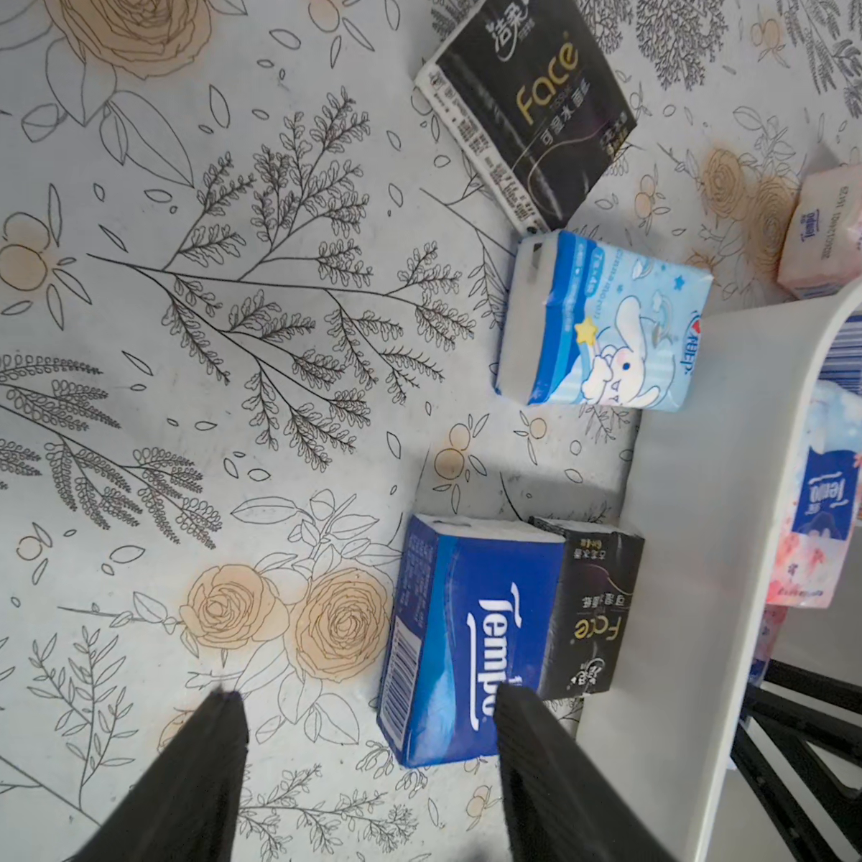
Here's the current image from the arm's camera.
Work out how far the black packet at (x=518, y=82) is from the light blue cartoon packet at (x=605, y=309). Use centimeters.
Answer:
7.0 cm.
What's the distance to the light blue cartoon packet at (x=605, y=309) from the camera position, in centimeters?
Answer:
16.1 cm.
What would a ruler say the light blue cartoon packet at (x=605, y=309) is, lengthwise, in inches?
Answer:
2.9 in.
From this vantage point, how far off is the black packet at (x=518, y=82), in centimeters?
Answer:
14.2 cm.
